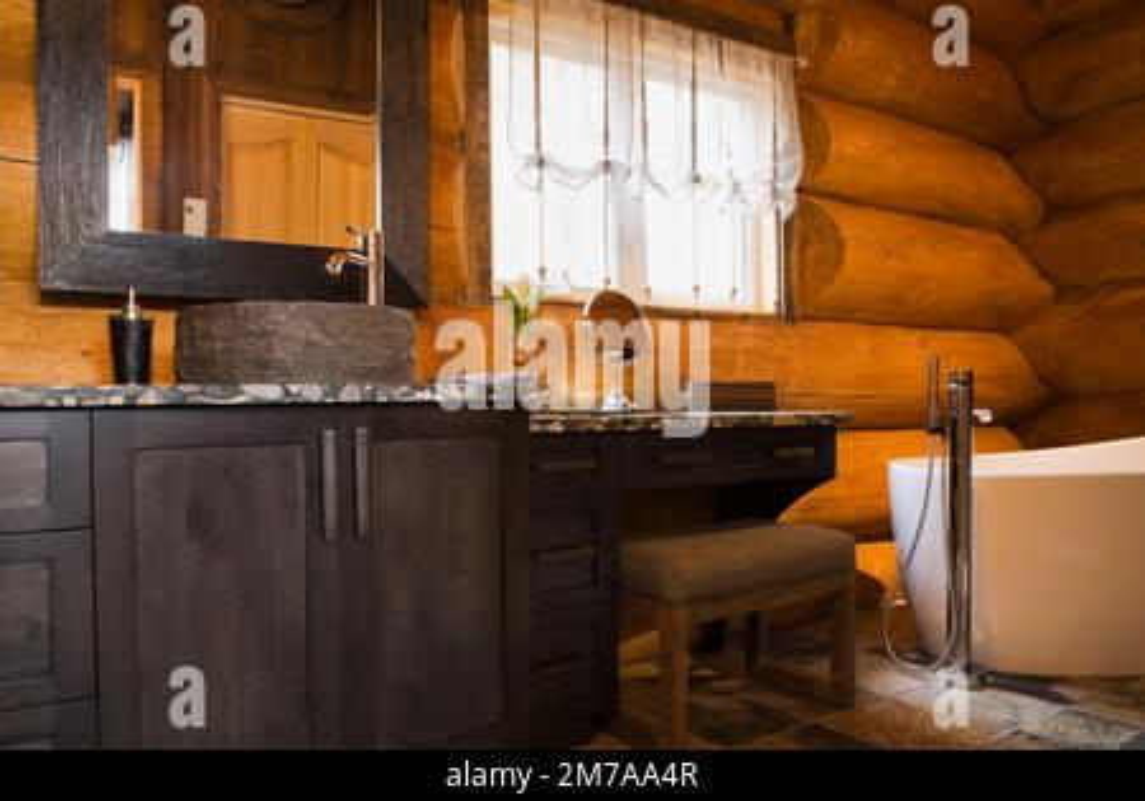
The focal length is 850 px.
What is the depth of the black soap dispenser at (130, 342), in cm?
175.0
